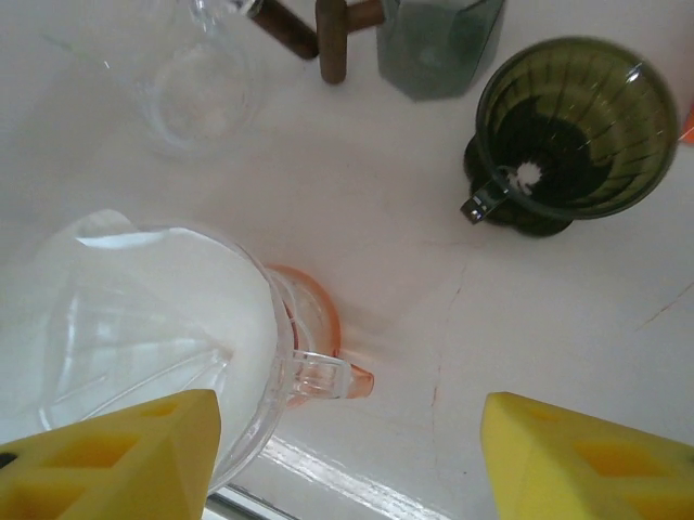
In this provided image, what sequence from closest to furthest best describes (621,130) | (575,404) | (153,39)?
(621,130)
(575,404)
(153,39)

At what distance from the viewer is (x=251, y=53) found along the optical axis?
35.3cm

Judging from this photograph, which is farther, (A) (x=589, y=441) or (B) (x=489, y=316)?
(B) (x=489, y=316)

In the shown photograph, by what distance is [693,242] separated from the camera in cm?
29.3

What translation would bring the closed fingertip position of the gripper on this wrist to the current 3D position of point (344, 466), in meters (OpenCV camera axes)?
(-0.002, 0.113, 0.206)

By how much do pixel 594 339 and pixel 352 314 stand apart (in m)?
0.169

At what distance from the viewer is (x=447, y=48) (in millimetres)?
265

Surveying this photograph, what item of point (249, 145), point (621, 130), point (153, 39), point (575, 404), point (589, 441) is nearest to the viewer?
point (589, 441)

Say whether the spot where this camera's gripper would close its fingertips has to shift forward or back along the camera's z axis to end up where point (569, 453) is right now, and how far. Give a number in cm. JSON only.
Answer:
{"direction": "back", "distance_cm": 2.8}

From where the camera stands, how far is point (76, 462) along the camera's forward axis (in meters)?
0.069

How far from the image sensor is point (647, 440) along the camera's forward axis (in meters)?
0.068

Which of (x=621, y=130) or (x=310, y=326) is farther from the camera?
(x=310, y=326)

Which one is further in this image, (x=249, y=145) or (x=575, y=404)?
(x=249, y=145)

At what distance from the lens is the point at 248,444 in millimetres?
141

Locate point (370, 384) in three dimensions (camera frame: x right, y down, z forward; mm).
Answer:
(18, 89, 305)

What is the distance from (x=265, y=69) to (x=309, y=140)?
2.90 inches

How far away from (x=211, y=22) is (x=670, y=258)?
401 mm

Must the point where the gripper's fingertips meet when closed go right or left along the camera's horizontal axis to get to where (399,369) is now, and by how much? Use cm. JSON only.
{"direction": "right", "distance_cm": 3.8}

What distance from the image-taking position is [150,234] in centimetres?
14.6

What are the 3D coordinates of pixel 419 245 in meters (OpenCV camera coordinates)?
(0.055, -0.011, 0.315)

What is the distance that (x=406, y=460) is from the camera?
29.6 centimetres

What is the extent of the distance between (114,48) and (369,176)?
255mm

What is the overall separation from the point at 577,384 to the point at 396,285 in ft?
0.460

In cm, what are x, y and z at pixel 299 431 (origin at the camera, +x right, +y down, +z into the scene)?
(-3.3, 12.4, 30.7)

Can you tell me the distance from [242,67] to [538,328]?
0.308 metres

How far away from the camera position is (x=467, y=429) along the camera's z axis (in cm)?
29.4

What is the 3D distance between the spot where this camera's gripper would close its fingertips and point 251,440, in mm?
63
